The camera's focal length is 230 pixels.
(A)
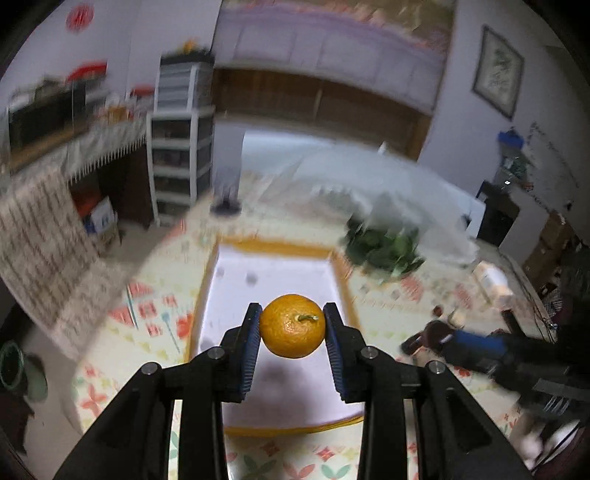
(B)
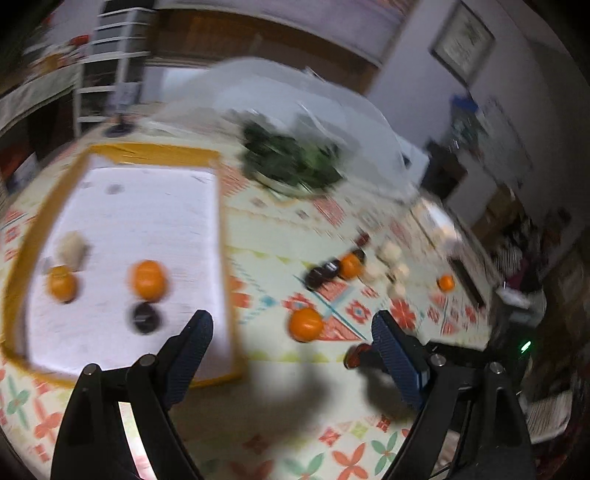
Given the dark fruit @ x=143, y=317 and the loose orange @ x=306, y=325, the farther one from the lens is the loose orange.
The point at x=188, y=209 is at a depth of 26.4 cm.
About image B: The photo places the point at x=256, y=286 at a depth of 23.5 cm.
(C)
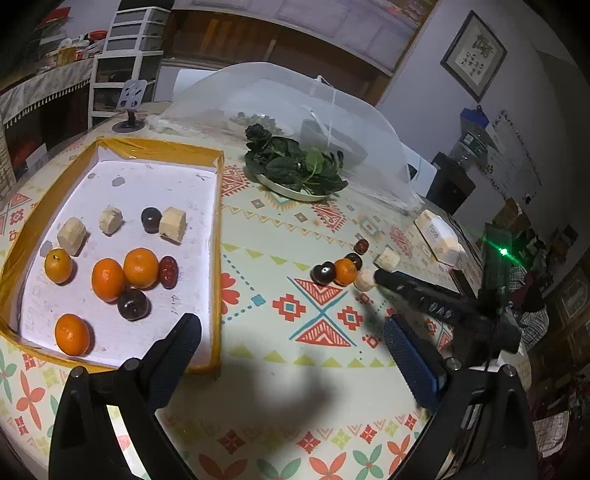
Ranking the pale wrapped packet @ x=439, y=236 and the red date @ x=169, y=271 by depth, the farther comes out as the pale wrapped packet.
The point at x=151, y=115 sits 41.3 cm from the camera.
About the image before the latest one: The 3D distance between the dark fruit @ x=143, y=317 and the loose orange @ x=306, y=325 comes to 14.0 cm.
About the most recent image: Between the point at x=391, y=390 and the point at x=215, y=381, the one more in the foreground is the point at x=215, y=381.
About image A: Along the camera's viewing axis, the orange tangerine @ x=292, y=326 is 10.4 cm out.
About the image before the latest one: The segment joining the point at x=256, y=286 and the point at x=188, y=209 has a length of 13.4 cm.
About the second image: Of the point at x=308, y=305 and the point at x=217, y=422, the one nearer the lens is the point at x=217, y=422.
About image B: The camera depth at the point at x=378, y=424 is 17.1 cm.
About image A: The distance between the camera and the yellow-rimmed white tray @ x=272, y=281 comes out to 39.4 cm.
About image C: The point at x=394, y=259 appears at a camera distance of 32.9 cm.
